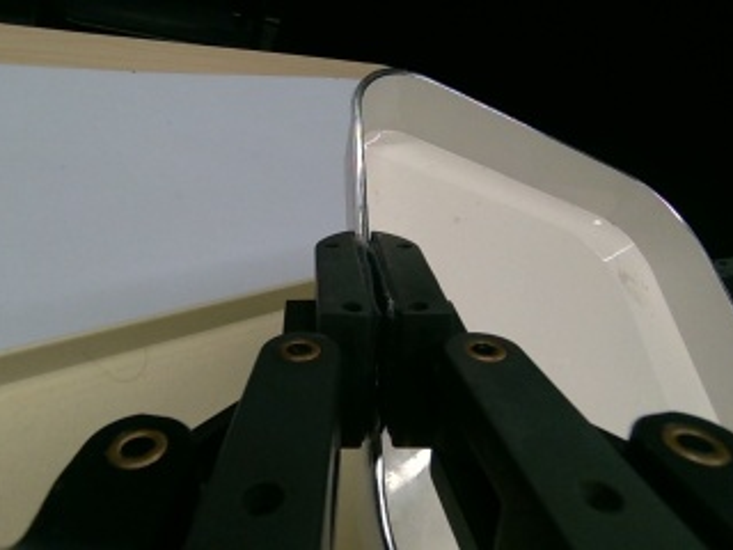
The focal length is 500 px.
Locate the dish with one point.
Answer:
(532, 264)

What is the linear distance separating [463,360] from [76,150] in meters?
0.285

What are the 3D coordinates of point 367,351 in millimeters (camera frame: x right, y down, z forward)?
(0, 12, 81)

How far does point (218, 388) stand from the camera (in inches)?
8.16

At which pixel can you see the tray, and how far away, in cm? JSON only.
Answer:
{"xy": [74, 379], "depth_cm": 18.3}

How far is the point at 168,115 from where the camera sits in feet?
1.099

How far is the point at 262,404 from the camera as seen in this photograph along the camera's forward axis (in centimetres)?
6.1

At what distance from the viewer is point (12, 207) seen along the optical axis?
0.228 meters

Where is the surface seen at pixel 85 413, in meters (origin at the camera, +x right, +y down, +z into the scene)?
(-0.104, 0.051, 0.176)

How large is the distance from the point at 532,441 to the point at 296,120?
0.389 m

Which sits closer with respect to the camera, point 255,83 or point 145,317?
point 145,317

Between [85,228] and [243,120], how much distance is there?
0.172m

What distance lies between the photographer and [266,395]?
0.063 meters

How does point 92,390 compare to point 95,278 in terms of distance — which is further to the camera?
point 95,278

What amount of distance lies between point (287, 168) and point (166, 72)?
5.65 inches

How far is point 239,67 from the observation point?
45.3 centimetres

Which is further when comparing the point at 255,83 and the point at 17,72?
the point at 255,83

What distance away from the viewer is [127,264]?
23.4cm

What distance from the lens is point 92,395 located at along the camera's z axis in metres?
0.181
